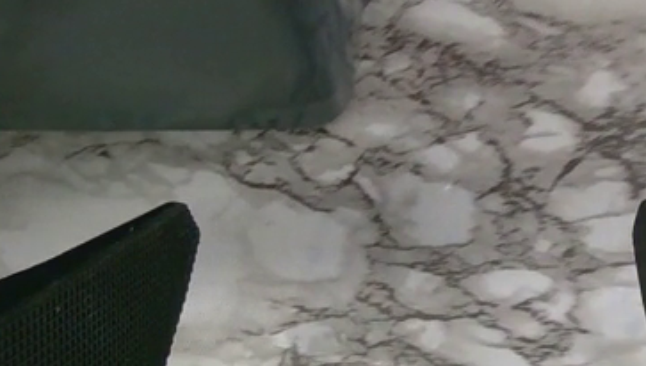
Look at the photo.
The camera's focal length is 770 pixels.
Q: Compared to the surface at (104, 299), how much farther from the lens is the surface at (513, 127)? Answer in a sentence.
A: My estimate is 12.8 cm.
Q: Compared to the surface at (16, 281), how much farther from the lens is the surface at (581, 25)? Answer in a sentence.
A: My estimate is 14.2 cm.
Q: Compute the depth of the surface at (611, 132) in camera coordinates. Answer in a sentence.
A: That's 24.1 cm.
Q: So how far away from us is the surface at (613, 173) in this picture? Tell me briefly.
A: Around 23.8 cm.
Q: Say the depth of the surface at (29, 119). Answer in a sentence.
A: It's about 25.9 cm away.
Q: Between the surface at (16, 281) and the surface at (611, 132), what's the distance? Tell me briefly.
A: About 18.9 cm.
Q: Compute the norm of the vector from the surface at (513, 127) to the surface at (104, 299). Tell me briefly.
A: approx 16.2 cm
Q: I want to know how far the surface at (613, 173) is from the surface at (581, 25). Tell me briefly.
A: About 5.4 cm apart.
